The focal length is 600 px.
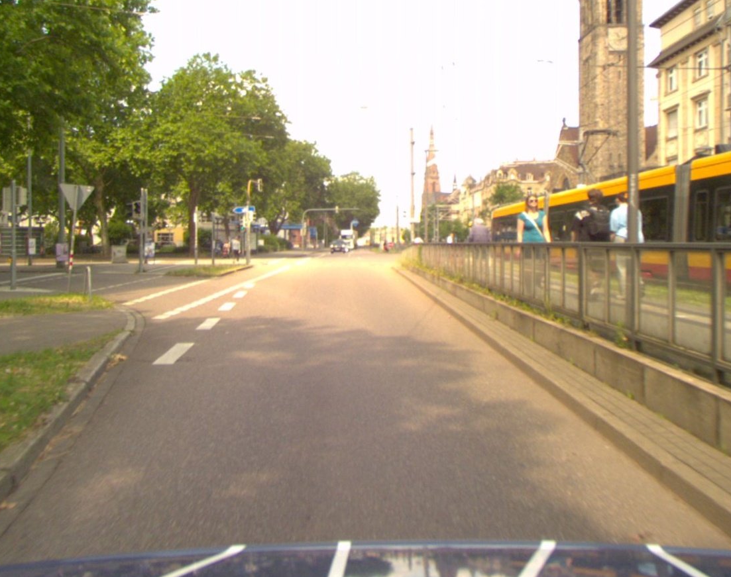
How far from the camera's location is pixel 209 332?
35.5 feet

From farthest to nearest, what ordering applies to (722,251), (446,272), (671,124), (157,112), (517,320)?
(157,112) > (671,124) > (446,272) > (722,251) > (517,320)

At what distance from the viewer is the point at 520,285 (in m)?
8.94

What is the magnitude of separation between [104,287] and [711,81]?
40.1 m

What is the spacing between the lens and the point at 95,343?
31.2 feet

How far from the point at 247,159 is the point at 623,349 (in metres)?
45.2

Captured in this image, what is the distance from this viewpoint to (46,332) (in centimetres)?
1023

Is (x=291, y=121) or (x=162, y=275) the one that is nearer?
(x=162, y=275)

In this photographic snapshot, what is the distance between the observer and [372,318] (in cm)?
1250

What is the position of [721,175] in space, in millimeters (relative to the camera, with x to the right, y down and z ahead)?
(7963, -2575, 13730)

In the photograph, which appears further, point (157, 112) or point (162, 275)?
point (157, 112)

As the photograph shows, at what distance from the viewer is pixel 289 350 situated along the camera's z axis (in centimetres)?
898

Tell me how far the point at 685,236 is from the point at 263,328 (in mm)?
10881

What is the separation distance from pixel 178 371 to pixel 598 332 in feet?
16.0

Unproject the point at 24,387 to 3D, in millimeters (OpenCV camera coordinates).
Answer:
(-3632, 1038, 6363)

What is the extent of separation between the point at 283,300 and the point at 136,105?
4164 cm

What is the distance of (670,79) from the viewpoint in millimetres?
45904

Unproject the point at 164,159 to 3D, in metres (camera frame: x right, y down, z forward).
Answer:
(-16.61, -10.59, 47.86)

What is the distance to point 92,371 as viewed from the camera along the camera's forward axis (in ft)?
23.3

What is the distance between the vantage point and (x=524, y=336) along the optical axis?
826 centimetres

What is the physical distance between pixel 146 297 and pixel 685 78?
139 ft

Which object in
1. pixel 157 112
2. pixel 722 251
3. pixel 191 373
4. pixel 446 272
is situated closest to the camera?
pixel 191 373

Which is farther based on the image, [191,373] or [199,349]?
[199,349]
